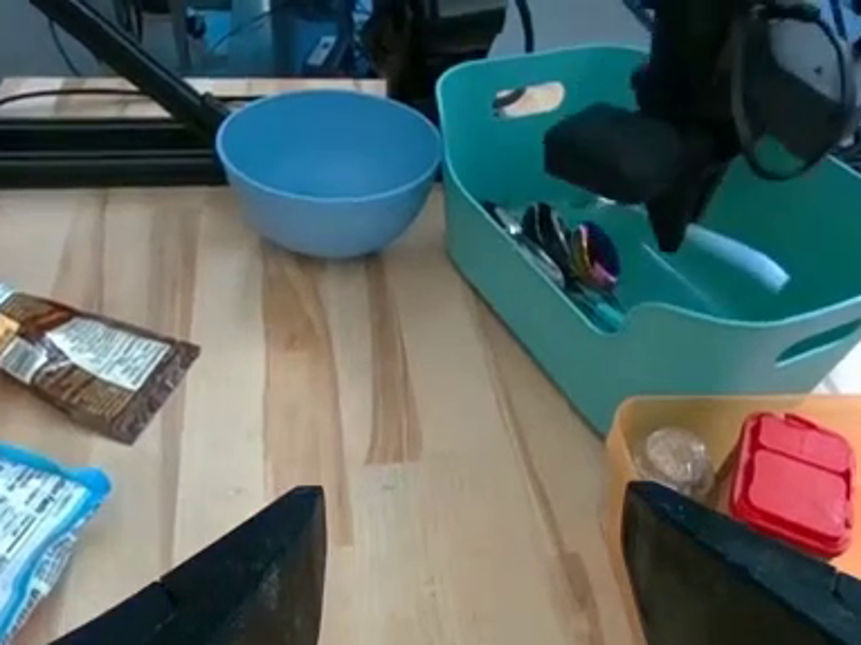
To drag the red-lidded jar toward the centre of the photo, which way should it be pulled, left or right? Left.
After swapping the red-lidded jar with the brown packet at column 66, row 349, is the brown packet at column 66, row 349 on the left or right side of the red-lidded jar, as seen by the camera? Right.
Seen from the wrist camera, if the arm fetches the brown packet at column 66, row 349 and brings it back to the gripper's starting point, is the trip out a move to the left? Yes.
